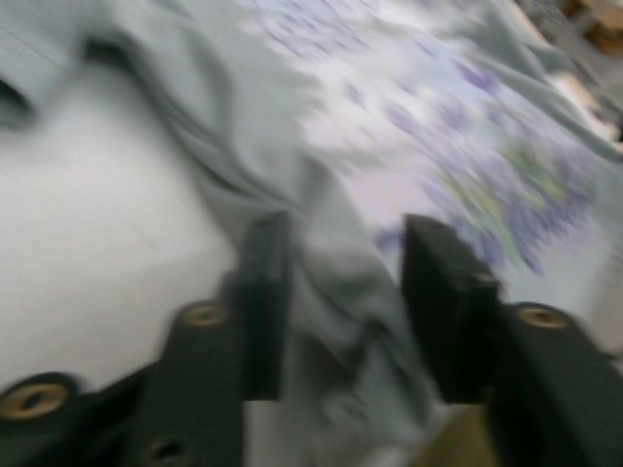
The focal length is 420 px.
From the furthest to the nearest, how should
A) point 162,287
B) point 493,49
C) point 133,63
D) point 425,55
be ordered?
1. point 493,49
2. point 425,55
3. point 133,63
4. point 162,287

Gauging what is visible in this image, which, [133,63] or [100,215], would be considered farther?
[133,63]

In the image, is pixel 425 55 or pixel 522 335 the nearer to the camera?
pixel 522 335

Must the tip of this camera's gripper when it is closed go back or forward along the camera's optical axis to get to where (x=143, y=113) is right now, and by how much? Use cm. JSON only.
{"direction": "forward", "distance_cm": 2.2}

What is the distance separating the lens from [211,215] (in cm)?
12.6

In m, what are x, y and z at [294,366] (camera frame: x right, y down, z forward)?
(-0.004, 0.035, 0.110)

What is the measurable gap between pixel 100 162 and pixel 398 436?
0.362 ft

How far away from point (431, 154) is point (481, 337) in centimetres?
14.9

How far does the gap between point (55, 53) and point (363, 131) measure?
0.402 ft

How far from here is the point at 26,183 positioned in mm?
110

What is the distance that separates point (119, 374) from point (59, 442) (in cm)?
5.3

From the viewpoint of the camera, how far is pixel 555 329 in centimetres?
6.8

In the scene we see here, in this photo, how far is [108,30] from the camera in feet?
0.444

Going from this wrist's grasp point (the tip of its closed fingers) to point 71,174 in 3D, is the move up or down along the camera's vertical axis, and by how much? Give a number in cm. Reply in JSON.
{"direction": "up", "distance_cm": 2.4}

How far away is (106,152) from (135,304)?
4.9 cm

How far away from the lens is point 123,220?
0.119 m

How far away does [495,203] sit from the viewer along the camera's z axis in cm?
21.9

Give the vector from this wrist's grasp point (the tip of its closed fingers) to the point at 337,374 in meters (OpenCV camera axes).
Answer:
(-0.001, 0.032, 0.005)

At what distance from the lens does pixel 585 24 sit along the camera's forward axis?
11.057 ft

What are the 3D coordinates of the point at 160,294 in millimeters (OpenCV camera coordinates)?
(-42, 17, 115)

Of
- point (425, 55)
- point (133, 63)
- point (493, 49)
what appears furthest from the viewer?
point (493, 49)

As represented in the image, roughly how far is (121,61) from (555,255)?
22.3cm

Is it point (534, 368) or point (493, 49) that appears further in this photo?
point (493, 49)

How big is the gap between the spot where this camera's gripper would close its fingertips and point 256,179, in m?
0.037

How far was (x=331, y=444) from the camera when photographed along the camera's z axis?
0.100m

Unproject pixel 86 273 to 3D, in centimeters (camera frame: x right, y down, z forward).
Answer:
(-5.8, 1.0, 10.8)

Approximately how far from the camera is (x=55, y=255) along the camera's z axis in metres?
0.106
